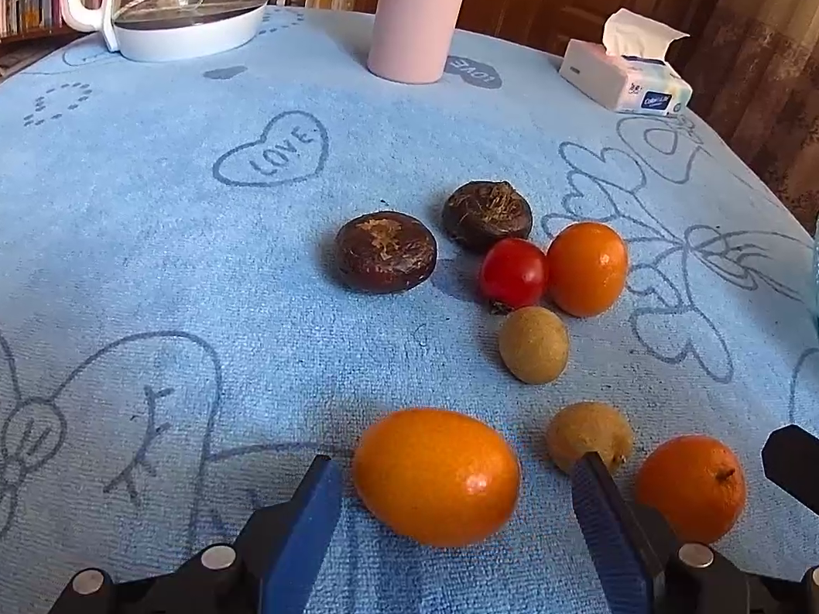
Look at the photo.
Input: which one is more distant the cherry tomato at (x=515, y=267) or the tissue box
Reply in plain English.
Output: That's the tissue box.
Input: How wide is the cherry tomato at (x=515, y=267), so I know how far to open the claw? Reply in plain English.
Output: I'd estimate 2.6 cm.
